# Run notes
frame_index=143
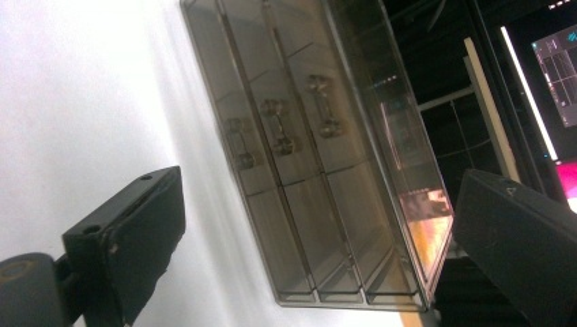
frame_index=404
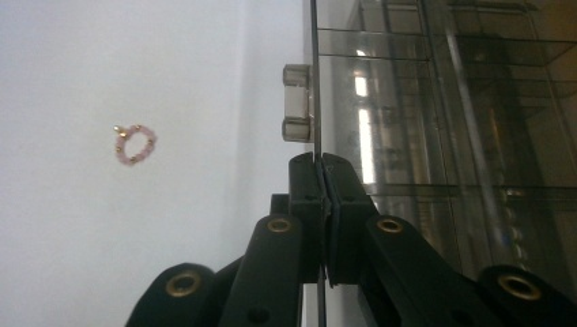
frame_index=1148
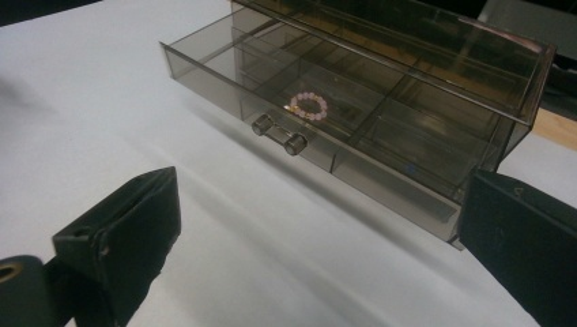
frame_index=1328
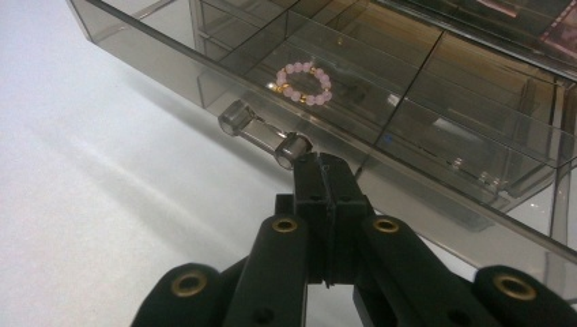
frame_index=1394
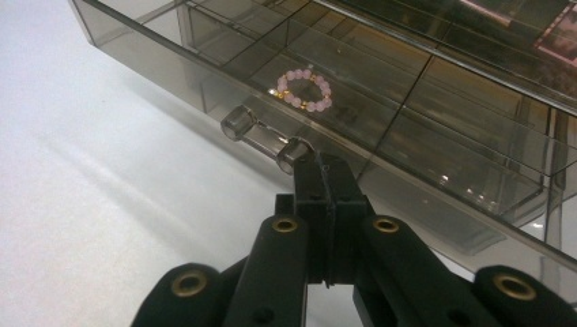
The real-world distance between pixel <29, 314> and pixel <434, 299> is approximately eighteen centimetres.
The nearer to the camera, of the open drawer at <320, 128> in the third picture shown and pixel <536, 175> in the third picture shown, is the open drawer at <320, 128> in the third picture shown.
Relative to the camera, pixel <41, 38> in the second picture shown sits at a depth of twenty-three centimetres.
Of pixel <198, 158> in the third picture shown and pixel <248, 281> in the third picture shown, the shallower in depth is pixel <248, 281> in the third picture shown.
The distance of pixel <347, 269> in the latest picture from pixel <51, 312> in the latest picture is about fifteen centimetres.
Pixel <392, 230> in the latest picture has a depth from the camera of seven centimetres.
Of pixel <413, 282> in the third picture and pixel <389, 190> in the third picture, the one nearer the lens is pixel <389, 190> in the third picture.
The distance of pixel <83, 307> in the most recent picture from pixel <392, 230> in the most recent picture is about fifteen centimetres.
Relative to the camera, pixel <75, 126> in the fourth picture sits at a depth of twenty centimetres.
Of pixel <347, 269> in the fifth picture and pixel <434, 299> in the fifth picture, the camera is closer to pixel <434, 299> in the fifth picture.
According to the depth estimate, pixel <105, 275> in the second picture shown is eighteen centimetres from the camera.
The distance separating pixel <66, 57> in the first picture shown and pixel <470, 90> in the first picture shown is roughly one hundred sixty-nine centimetres.
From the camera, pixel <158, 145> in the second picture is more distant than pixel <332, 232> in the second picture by twelve centimetres.
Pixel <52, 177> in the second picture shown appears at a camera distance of twenty centimetres.
